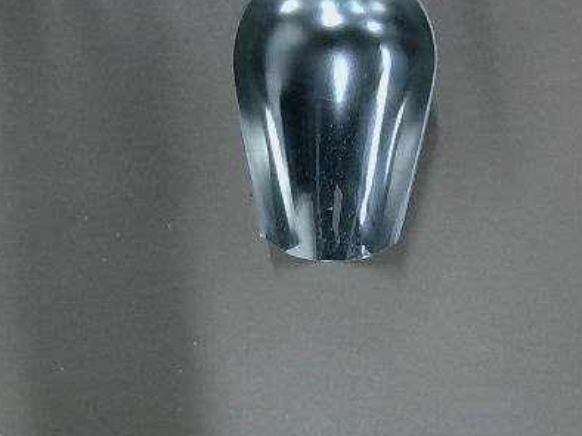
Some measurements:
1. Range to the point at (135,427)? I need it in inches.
14.3
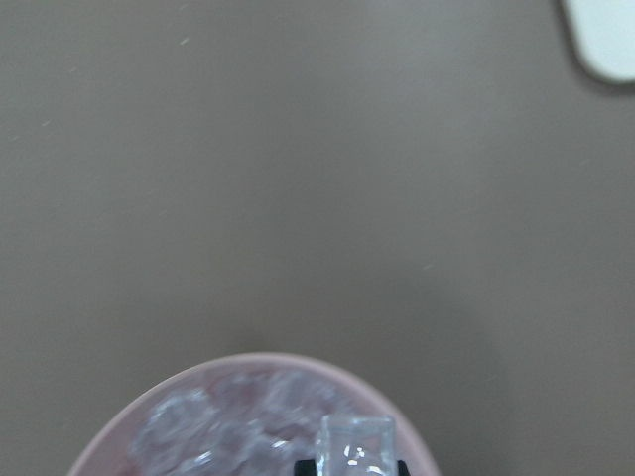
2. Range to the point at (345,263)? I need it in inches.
13.9
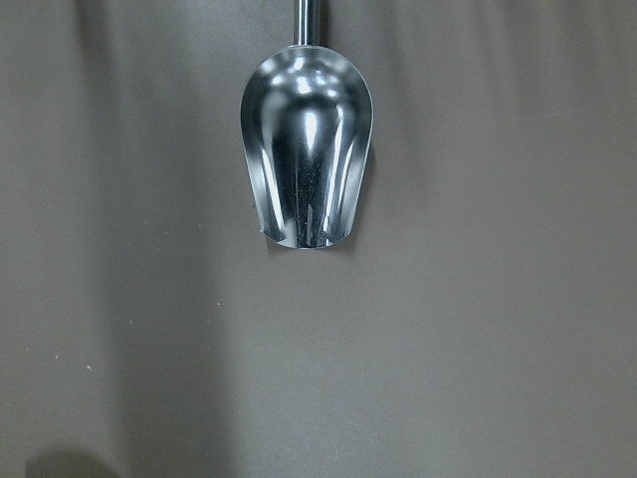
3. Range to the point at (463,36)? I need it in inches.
14.7
